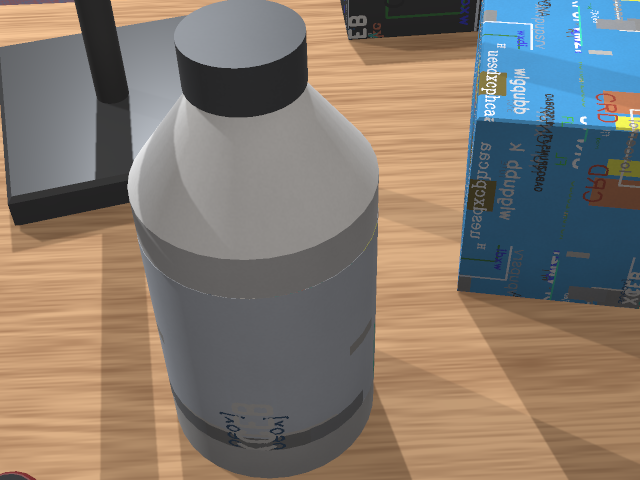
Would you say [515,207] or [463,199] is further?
[463,199]

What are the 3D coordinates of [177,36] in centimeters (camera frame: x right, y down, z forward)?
(-3.2, -4.6, 20.7)

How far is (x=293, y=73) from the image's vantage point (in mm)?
205

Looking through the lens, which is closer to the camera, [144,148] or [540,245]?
[144,148]

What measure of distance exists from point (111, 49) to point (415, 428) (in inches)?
7.95

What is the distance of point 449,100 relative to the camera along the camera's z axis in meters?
0.416

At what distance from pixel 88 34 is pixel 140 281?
0.355 ft

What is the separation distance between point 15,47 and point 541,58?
0.254m

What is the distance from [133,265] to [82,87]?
10.4 centimetres

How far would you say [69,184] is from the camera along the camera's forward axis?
356mm

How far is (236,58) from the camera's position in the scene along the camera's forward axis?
200 mm

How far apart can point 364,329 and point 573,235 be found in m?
0.090

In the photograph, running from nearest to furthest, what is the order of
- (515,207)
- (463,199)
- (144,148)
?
1. (144,148)
2. (515,207)
3. (463,199)

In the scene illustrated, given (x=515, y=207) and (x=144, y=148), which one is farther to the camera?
(x=515, y=207)

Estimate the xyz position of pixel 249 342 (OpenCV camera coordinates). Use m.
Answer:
(-0.018, 0.026, 0.233)

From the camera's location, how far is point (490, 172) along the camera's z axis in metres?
0.291

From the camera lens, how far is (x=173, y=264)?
222 millimetres

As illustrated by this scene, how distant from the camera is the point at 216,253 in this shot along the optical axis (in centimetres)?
21.3

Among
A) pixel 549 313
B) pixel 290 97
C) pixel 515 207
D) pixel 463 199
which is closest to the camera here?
pixel 290 97

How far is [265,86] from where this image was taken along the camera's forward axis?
0.202 metres

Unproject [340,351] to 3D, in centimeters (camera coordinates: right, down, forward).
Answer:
(0.6, 3.0, 24.8)

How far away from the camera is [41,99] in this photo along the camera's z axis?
39.9 cm

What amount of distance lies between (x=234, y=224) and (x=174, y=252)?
18 millimetres
